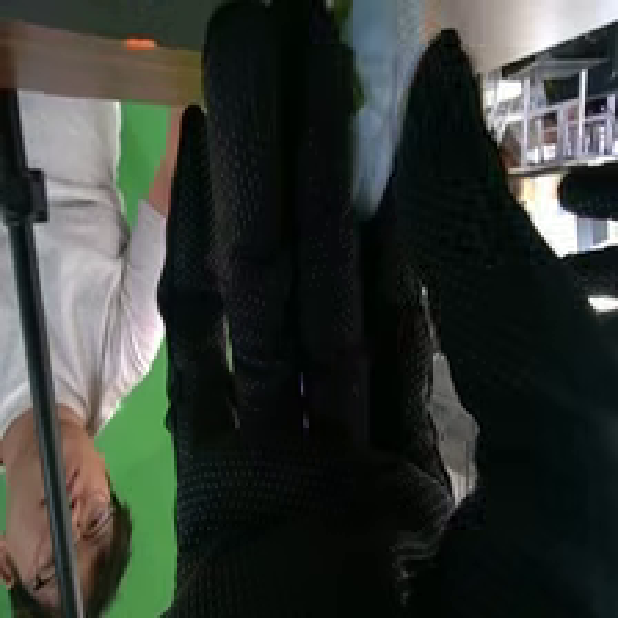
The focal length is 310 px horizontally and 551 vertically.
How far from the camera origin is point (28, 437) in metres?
0.548

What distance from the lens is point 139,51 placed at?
257 millimetres

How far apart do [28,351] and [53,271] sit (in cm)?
32.7

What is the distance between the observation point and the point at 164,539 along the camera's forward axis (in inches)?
46.33

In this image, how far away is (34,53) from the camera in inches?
9.74

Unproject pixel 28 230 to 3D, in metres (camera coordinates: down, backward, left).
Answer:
(-0.045, -0.321, 0.294)

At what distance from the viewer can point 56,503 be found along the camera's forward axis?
1.166 feet

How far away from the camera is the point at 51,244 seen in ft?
1.922

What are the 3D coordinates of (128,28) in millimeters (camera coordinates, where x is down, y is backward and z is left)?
(-118, -233, 138)

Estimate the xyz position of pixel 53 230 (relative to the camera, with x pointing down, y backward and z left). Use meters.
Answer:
(-0.082, -0.588, 0.491)

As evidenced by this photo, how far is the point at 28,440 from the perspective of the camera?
54.7 cm

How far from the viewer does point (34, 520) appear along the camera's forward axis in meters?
0.533

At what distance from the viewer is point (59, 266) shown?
0.591 meters
